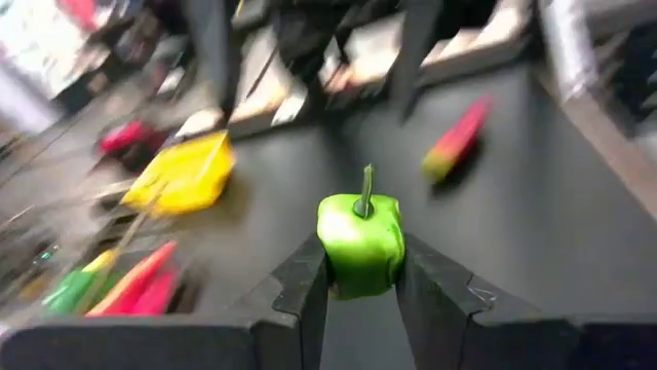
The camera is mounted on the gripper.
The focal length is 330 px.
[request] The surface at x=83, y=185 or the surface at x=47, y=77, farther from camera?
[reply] the surface at x=47, y=77
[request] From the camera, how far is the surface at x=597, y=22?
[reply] roughly 19 inches
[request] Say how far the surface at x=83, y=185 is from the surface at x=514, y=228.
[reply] roughly 151 inches
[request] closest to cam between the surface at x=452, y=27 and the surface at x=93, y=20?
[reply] the surface at x=452, y=27
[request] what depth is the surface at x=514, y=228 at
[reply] roughly 12 inches
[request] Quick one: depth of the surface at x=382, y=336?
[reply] roughly 11 inches
